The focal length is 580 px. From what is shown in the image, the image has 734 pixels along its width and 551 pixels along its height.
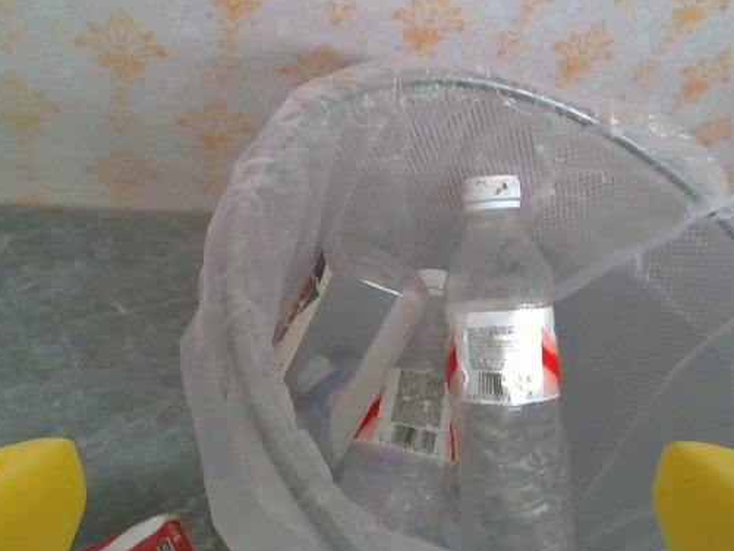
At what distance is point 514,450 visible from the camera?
299 millimetres

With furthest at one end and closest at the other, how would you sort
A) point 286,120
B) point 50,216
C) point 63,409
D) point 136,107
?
point 50,216
point 136,107
point 63,409
point 286,120

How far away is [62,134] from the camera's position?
0.44m

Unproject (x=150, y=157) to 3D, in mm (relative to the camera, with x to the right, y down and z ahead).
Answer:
(-182, -99, 478)

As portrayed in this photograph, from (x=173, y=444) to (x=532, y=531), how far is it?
24.9cm

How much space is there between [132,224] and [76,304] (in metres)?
0.09

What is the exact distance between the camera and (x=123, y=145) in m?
0.46

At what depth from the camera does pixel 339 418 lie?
33.5cm

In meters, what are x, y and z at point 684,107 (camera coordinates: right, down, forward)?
(0.310, -0.164, 0.556)

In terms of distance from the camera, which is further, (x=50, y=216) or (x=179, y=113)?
(x=50, y=216)

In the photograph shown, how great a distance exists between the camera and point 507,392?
29.6 cm

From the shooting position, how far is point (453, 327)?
1.032 ft

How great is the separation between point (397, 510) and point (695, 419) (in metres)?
0.16

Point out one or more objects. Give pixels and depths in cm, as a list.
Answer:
- white-capped bottle [503,386]: 29.7 cm

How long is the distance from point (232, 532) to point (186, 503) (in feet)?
0.75

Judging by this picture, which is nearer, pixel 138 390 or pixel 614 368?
pixel 614 368

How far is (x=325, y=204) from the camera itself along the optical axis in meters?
0.29

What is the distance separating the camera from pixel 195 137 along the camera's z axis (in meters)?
0.47
